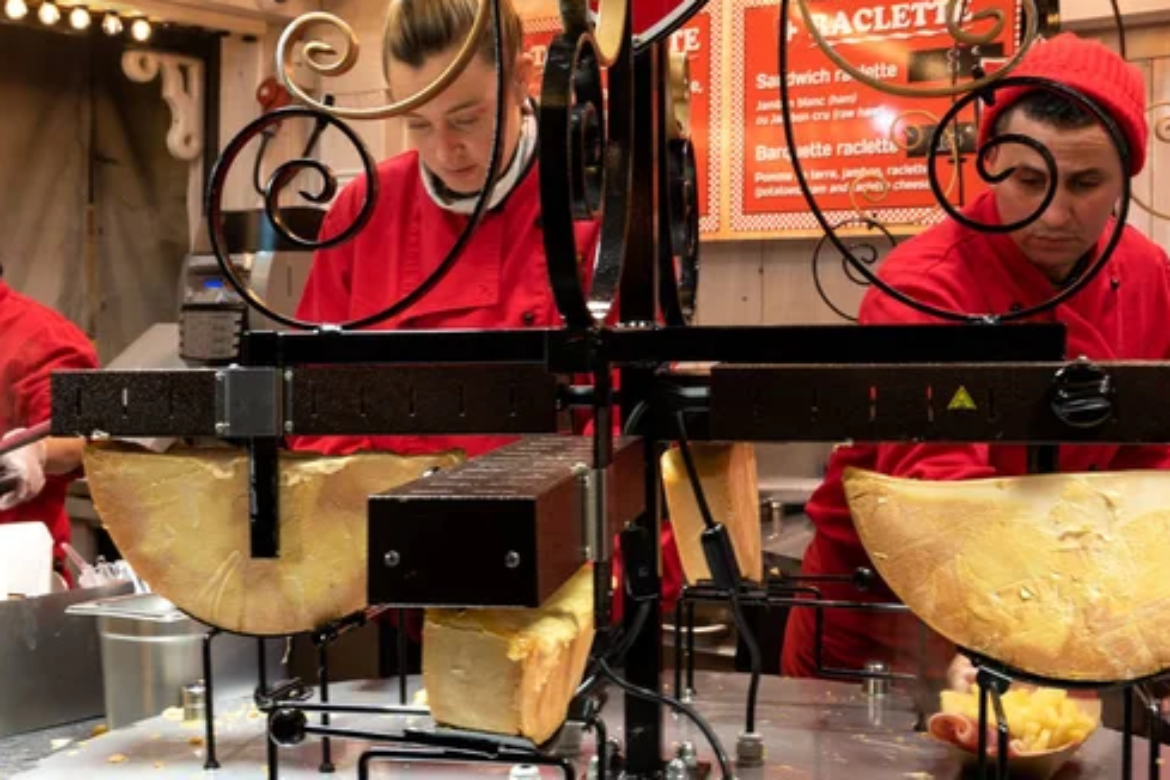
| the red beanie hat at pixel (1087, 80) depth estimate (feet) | 11.4 |
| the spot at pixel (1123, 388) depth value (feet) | 8.4 |
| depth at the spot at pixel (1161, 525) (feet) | 8.5 |
